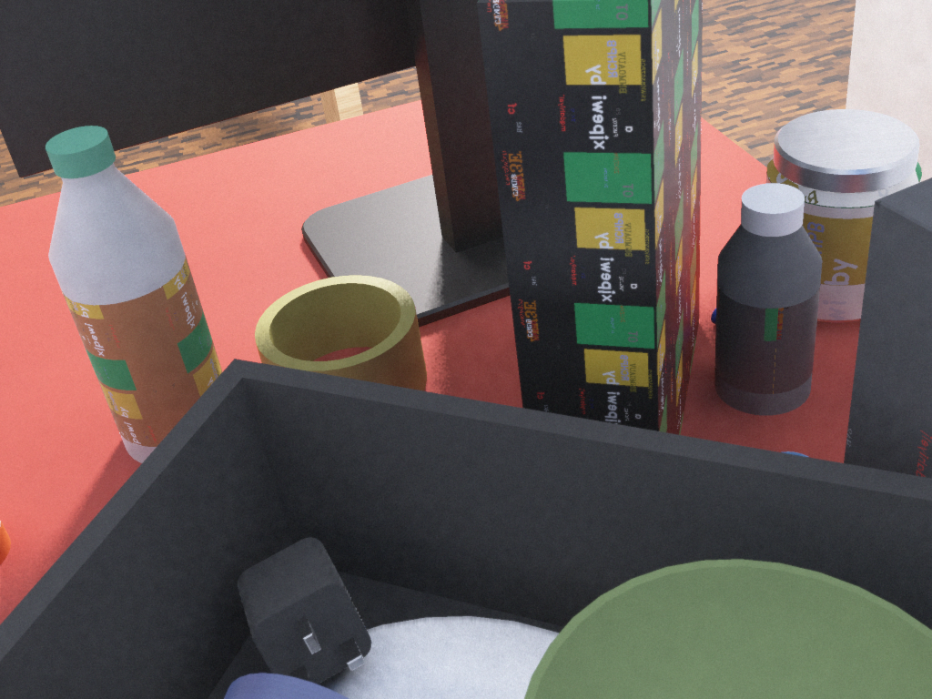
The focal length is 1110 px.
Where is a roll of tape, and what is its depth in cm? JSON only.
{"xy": [343, 326], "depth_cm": 68.0}
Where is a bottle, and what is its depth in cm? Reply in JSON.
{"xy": [128, 291], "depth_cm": 55.3}
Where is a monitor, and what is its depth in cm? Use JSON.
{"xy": [264, 65], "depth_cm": 65.3}
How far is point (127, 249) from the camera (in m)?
0.545
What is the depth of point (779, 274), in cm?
54.5
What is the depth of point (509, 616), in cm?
50.5
